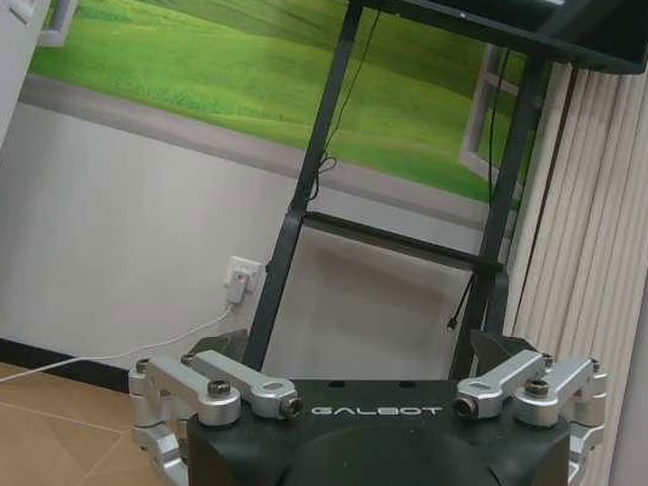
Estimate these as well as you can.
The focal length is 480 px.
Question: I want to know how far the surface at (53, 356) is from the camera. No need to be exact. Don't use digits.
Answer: one hundred thirty centimetres

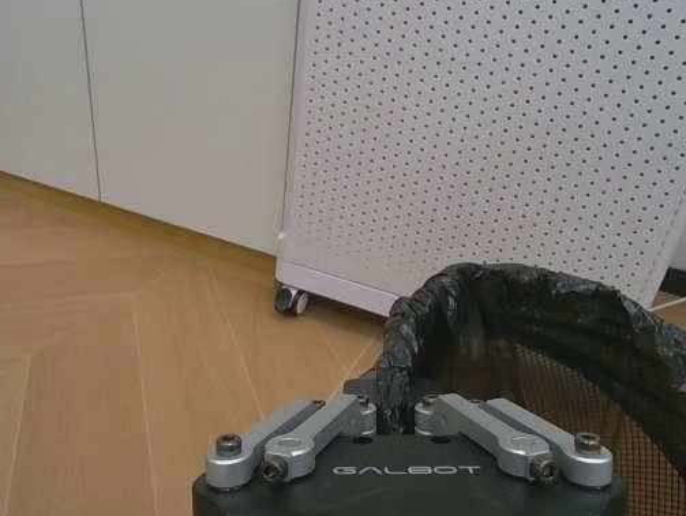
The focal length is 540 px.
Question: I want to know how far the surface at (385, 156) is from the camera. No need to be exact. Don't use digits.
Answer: seventy-five centimetres

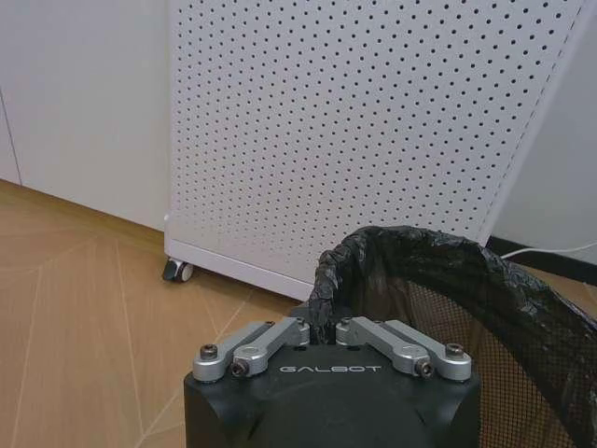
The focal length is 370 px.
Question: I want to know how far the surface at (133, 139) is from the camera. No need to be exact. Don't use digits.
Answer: seventy centimetres

